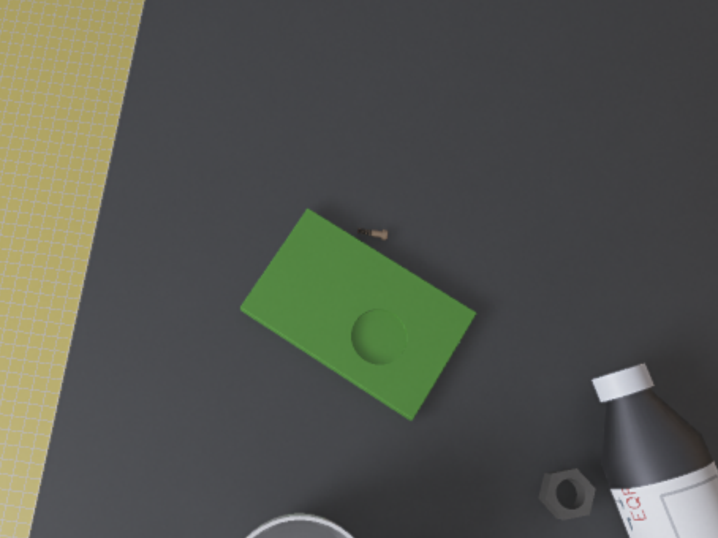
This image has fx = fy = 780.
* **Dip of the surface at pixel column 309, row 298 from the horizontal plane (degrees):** 0
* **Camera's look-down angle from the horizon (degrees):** 75
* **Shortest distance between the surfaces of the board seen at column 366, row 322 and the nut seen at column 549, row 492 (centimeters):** 8.2
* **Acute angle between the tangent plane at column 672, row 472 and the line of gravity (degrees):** 79
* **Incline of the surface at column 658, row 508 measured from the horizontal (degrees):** 40
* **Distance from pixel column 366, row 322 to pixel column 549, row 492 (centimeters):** 14.2
